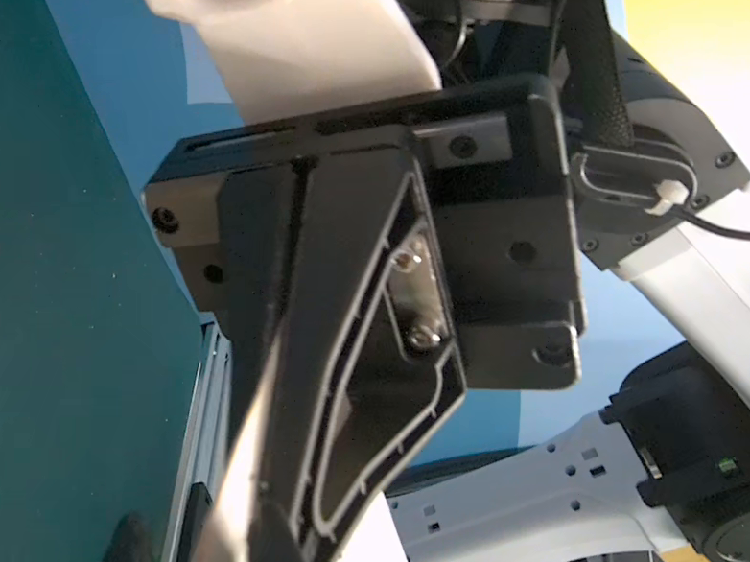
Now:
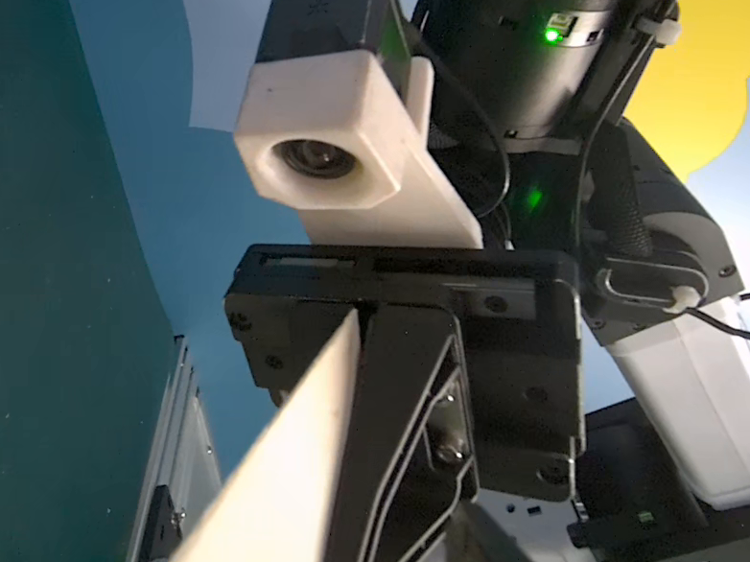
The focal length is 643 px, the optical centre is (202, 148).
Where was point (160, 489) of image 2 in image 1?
[196, 487]
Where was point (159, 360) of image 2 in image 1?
[186, 352]
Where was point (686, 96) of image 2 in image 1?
out of view
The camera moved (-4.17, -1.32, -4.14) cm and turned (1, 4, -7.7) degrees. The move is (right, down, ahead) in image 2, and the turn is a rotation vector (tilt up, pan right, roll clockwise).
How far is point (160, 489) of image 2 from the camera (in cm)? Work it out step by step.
In image 1: (196, 487)
Lens distortion: small, but non-square pixels can throw off triangulation
Estimated depth: about 59.8 cm
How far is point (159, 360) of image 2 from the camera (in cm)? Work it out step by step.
In image 1: (186, 352)
Lens distortion: small, but non-square pixels can throw off triangulation
Estimated depth: about 68.3 cm
